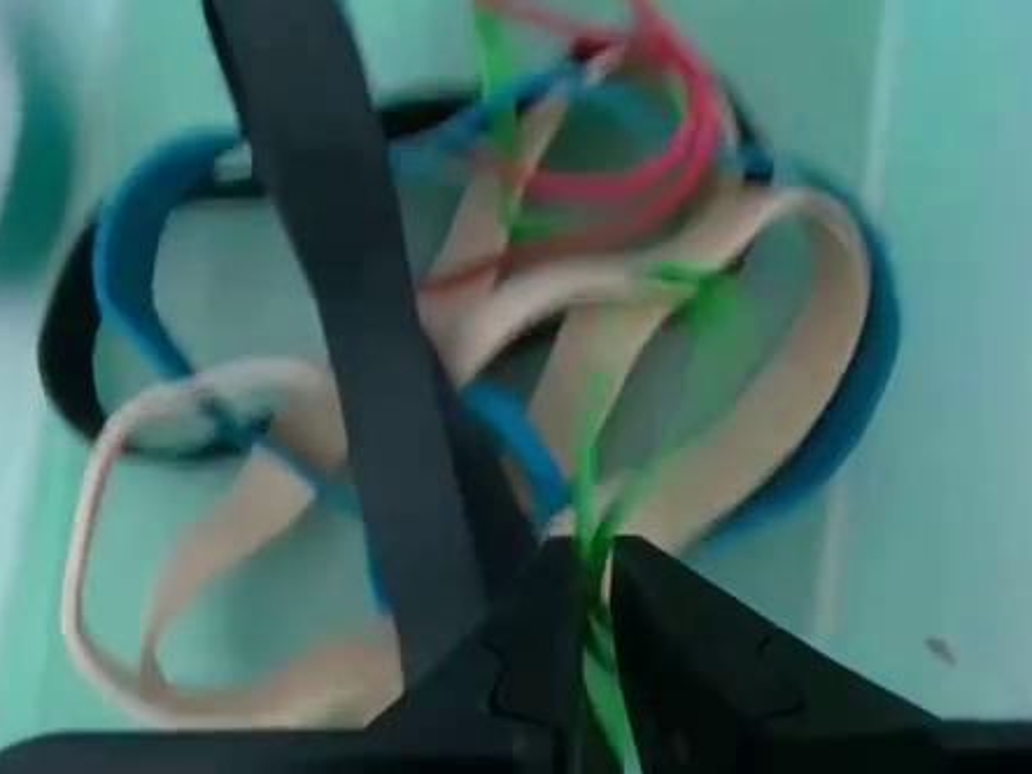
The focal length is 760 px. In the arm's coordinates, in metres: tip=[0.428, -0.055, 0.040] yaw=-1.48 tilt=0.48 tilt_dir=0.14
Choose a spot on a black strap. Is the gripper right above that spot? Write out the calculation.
Black strap: at (448, 528)
Where the gripper would land: (576, 550)
Gap right in the image ≈ -0.021 m
Gap up in the image ≈ 0.005 m
Image right, in the arm's axes = (cos(yaw), sin(yaw)) = (cos(-1.48), sin(-1.48)) = (0.091, -0.996)
Image up, in the arm's axes = (-sin(yaw), cos(yaw)) = (0.996, 0.091)
Move = gap right × image right + gap up × image up = -0.021 × (0.091, -0.996) + 0.005 × (0.996, 0.091) = (0.003, 0.021) m
Target = tip + move = (0.428, -0.055) + (0.003, 0.021) = (0.431, -0.034) m
Length of the move = √(0.003² + 0.021²) = 0.021 m
Lined up (within 0.02 m)? 0.021 ≥ 0.02, so no
